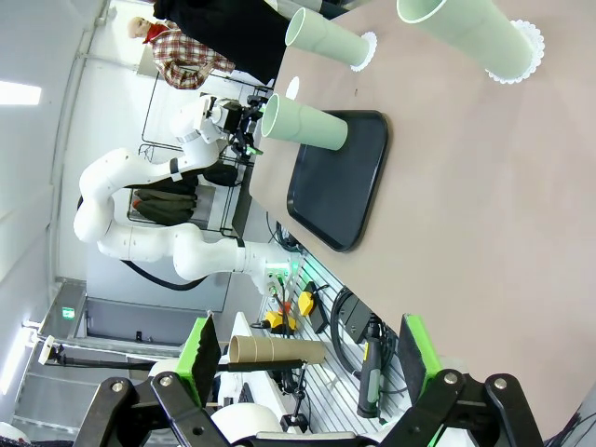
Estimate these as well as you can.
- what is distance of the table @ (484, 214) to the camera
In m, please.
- 0.35 metres
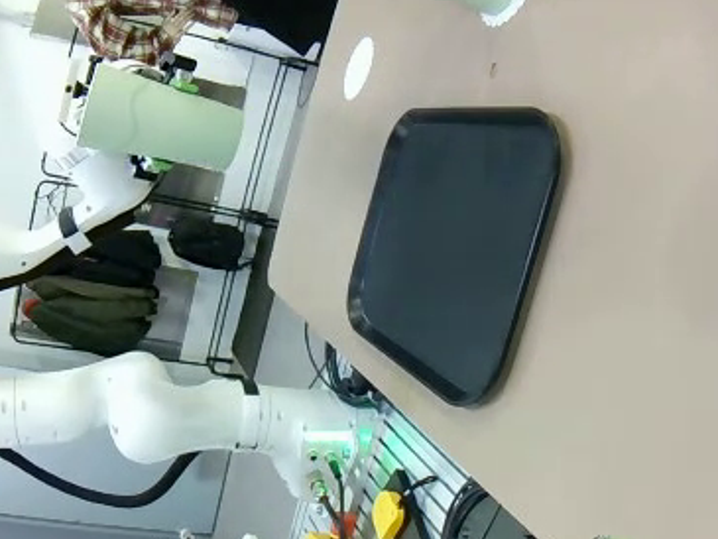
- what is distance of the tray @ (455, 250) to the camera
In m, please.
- 0.68 metres
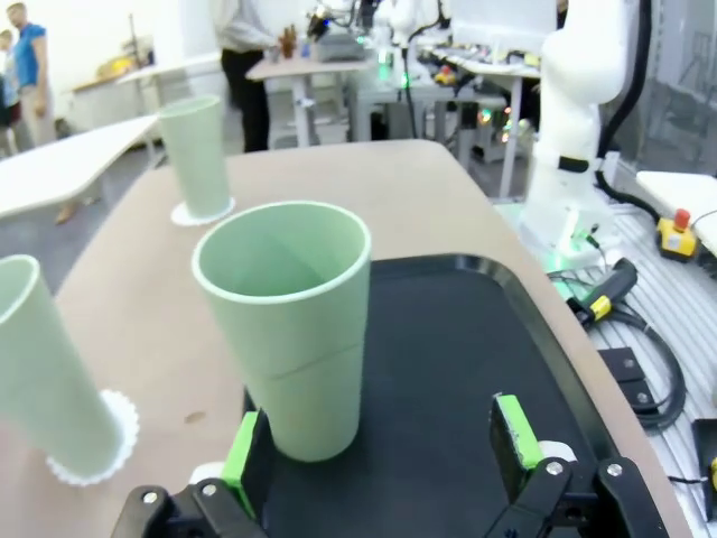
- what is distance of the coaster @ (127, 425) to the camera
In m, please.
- 0.28 metres
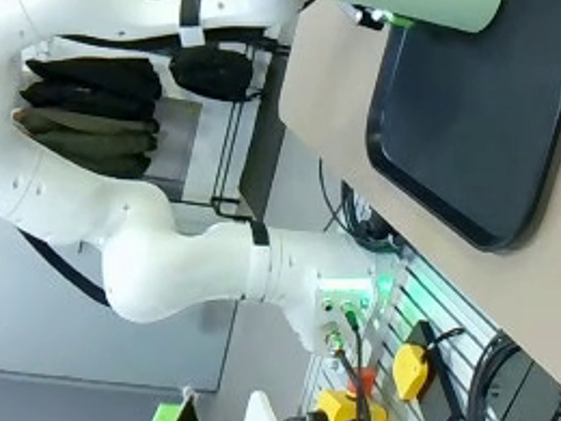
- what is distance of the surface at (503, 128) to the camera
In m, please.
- 0.61 metres
